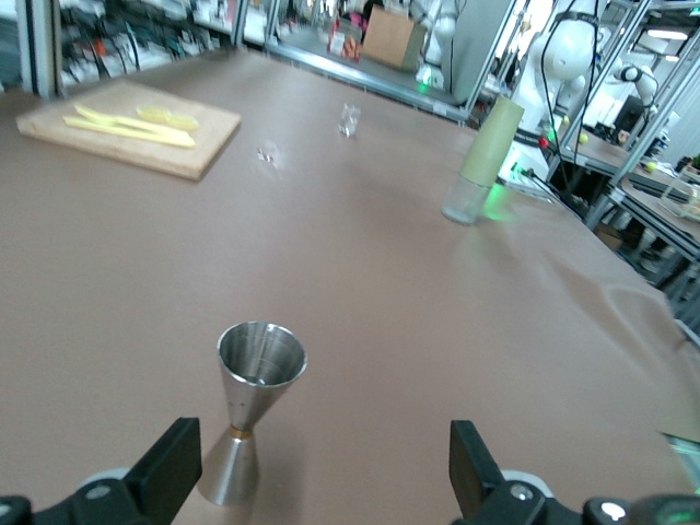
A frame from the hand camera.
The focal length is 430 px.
**So is the metal jigger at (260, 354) left of the fingers, or right of them?**
Left.

**Suppose you drive the end effector forward by 6.4 inches. Would you still come up short of the metal jigger? Yes or no?**
No.

**For the metal jigger, give the up-or-down offset from the gripper's boresight in the wrist image. [inches]**
Up: 0.2 inches.

